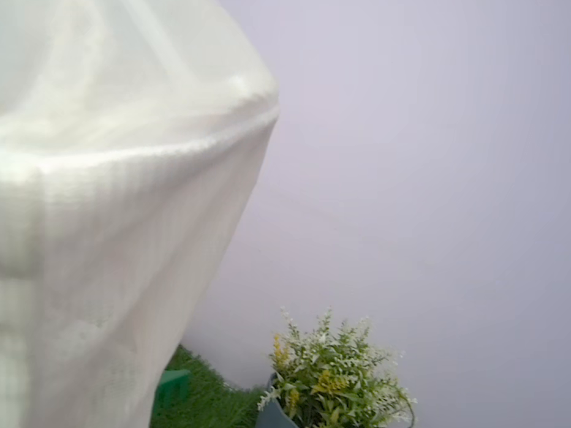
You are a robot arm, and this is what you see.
Q: camera to the point at (x=329, y=34) distance pls
[centimetres]
A: 55.8 centimetres.
Q: Tell me the distance between the camera and the point at (x=538, y=348). [centimetres]
A: 52.2 centimetres.
Q: what is distance of the point at (x=316, y=215) to the camera
[centimetres]
A: 57.8 centimetres.
